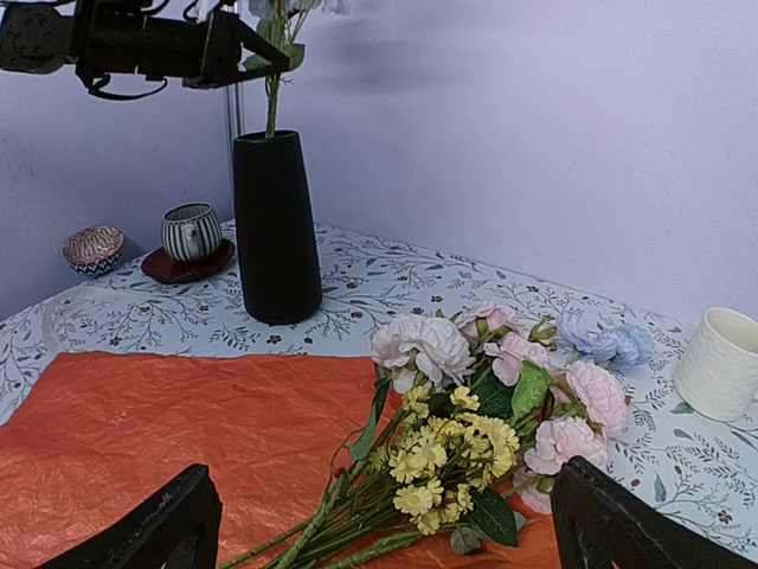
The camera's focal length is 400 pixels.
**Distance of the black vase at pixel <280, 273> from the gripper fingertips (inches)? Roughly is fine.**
14 in

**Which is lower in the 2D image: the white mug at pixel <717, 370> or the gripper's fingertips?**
the gripper's fingertips

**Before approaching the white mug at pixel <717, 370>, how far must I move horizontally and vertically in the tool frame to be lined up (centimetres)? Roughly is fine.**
right 32 cm / down 11 cm

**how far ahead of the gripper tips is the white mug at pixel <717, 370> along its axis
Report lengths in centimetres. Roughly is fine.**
16 cm

